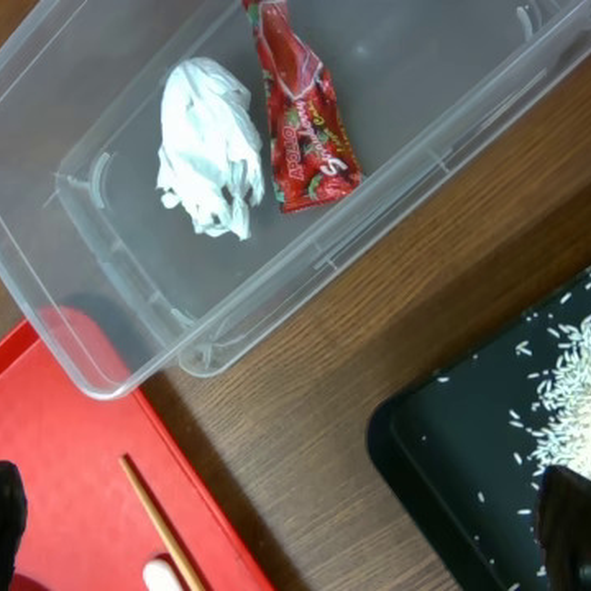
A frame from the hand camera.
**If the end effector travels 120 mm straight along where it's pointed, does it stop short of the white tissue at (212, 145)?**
Yes

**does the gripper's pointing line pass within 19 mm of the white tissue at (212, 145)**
No

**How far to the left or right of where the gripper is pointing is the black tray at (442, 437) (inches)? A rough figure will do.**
Right 4 in

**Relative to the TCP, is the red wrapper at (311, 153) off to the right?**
Yes

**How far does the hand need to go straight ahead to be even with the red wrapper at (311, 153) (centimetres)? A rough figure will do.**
24 cm

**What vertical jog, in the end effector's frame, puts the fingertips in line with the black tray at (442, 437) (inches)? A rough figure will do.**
Down 5 in

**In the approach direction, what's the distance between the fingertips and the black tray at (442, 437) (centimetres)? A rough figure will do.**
17 cm

